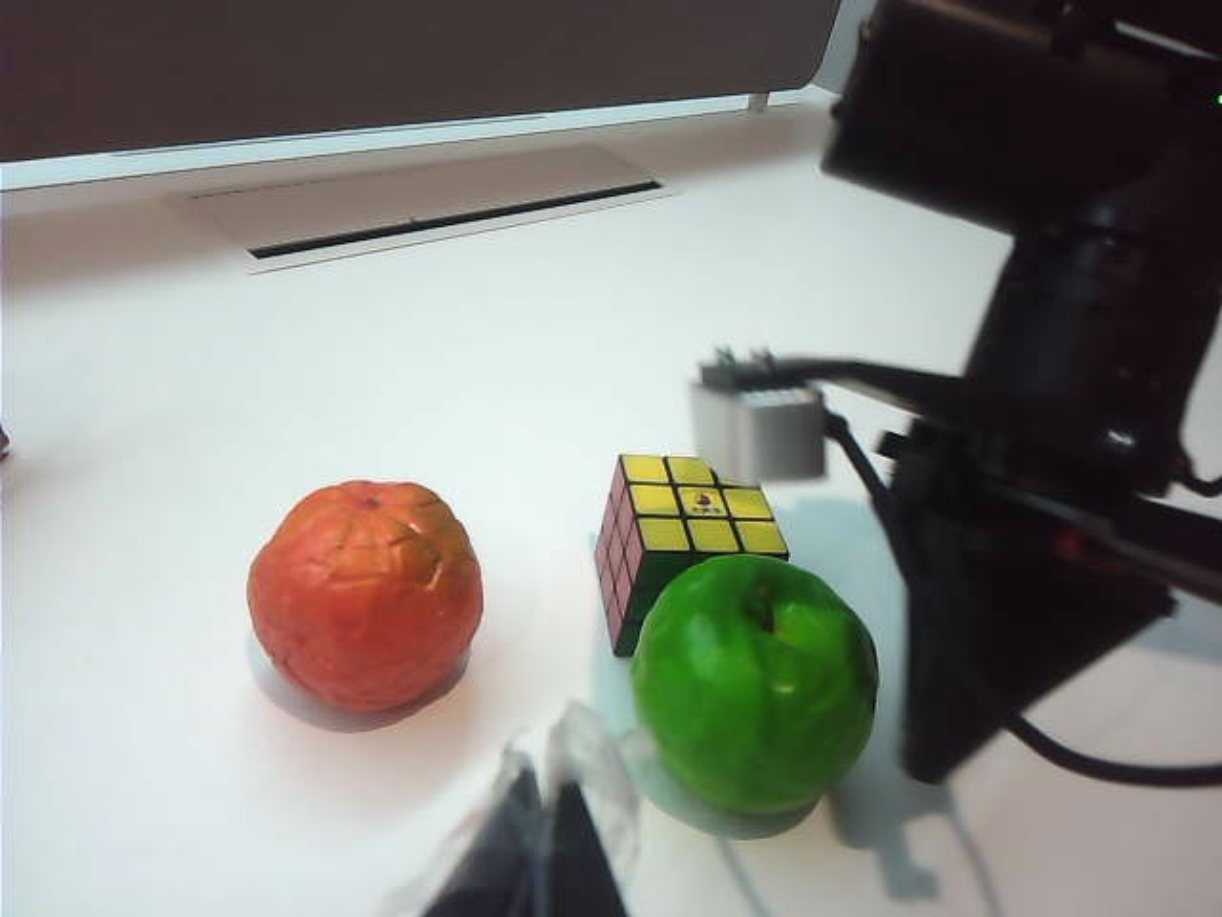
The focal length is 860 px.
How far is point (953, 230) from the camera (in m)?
0.827
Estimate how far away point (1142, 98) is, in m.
0.212
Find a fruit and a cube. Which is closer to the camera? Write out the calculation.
Fruit: pixel (363, 587), depth ≈ 26.0 cm
Cube: pixel (673, 514), depth ≈ 32.4 cm
Comparison: 26.0 < 32.4
Closer to the camera: fruit
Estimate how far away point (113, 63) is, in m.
0.527
